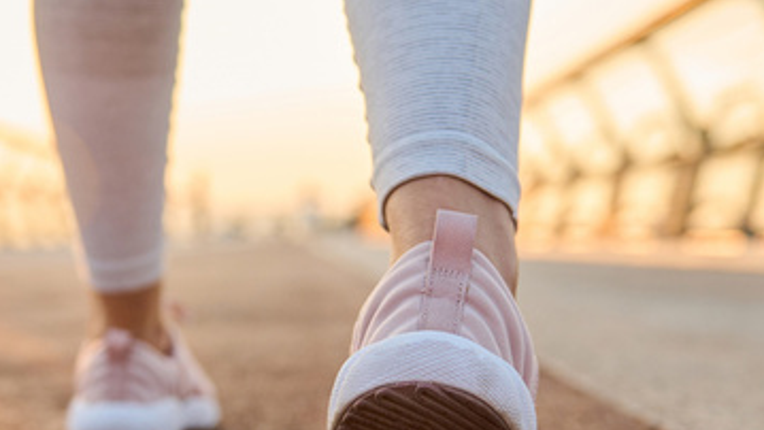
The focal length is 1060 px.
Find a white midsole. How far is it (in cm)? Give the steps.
Pixel: (139, 420)
Endpoints: (64, 426), (218, 416)
Size in the image = √((218 − 64)² + (426 − 416)²) = 154 px
Physical size ≈ 12.8 cm
Distance from the camera = focal length × physical size ÷ size in the image = 1060 × 12.8 ÷ 154 = 88.1 cm
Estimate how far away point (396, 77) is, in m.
0.550
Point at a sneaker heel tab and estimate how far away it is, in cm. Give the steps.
Pixel: (447, 271)
Endpoints: (437, 328), (458, 213)
Size in the image = √((458 − 437)² + (328 − 213)²) = 117 px
Physical size ≈ 5.7 cm
Distance from the camera = focal length × physical size ÷ size in the image = 1060 × 5.7 ÷ 117 = 51.6 cm
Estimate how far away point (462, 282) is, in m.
0.517
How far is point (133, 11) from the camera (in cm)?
80.2
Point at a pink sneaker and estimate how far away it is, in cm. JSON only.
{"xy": [433, 420], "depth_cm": 49.0}
